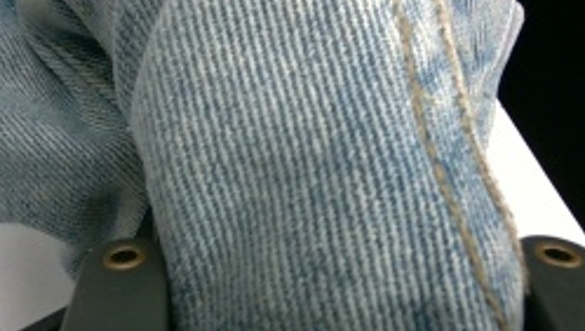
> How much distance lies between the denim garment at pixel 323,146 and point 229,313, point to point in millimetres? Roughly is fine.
roughly 27 millimeters
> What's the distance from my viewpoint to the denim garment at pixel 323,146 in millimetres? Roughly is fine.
Looks like 69 millimeters.
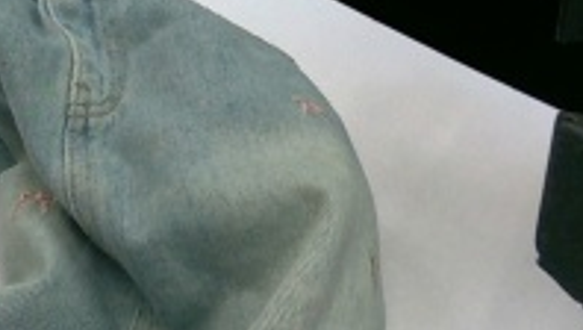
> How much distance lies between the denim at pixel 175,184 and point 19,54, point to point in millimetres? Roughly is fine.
roughly 86 millimeters
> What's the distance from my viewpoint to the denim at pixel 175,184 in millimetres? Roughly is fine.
Looks like 214 millimeters.
